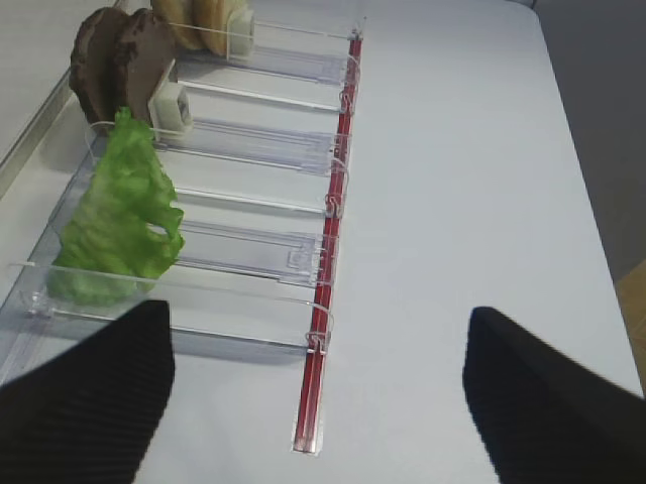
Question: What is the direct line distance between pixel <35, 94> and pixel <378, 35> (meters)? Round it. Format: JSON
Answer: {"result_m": 0.32}

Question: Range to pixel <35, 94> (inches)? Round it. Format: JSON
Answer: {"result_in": 16}

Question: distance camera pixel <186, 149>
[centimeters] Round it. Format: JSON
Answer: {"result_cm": 38}

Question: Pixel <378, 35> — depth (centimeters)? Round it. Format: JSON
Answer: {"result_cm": 50}

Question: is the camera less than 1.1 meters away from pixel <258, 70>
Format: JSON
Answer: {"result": true}

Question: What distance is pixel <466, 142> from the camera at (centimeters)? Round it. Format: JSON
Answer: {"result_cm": 42}

